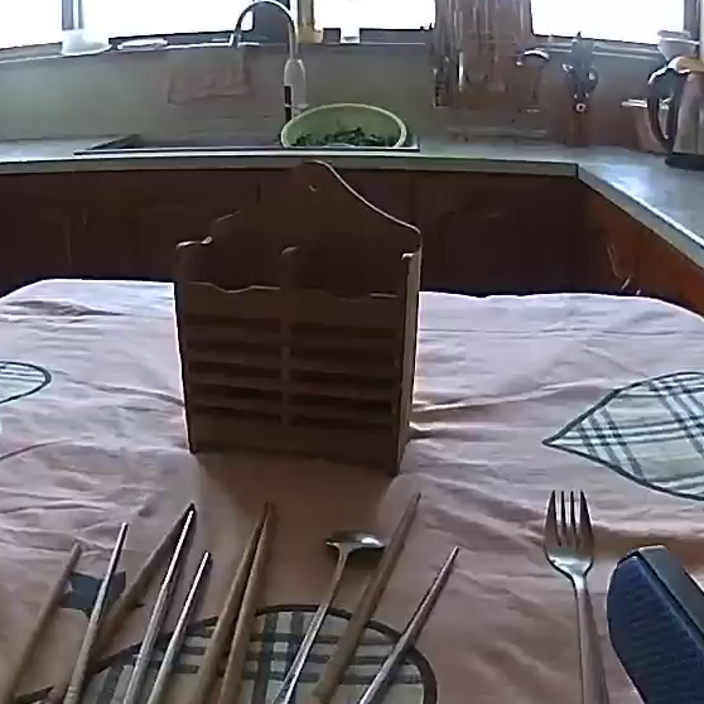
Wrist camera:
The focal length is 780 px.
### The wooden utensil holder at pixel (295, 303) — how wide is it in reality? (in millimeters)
142 mm.

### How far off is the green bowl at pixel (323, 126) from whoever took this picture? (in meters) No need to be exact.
1.84 m.

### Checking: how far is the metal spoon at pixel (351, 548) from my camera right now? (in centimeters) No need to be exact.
38 cm.

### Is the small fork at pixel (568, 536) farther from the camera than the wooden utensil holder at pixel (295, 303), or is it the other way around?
The wooden utensil holder.

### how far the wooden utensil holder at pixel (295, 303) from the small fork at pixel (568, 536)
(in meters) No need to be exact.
0.20 m.

